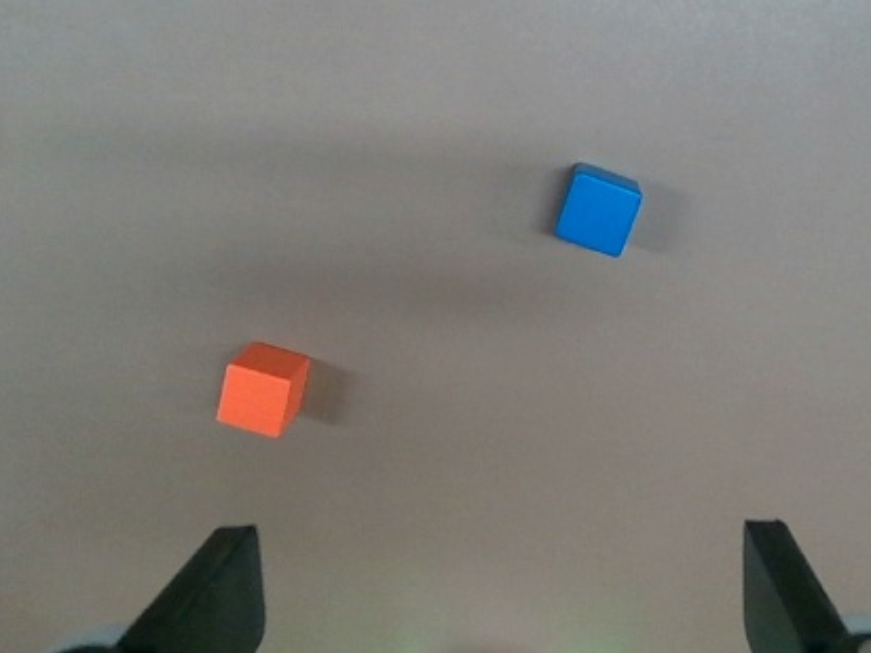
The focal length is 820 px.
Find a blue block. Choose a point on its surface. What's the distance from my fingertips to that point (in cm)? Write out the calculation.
Where the fingertips would meet: pixel (503, 535), depth ≈ 16.4 cm
Blue block: pixel (601, 208), depth ≈ 57.3 cm
Forward = object depth - fingertip depth = 57.3 - 16.4 = 40.9 cm
Right of the fingertips ≈ 4.2 cm
Down from the fingertips ≈ -8.1 cm
Total distance = √(forward² + right² + down²) = √(40.9² + 4.2² + (-8.1)²) = 41.9 cm
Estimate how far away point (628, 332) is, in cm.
64.5
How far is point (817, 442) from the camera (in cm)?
66.1
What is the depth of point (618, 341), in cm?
64.7
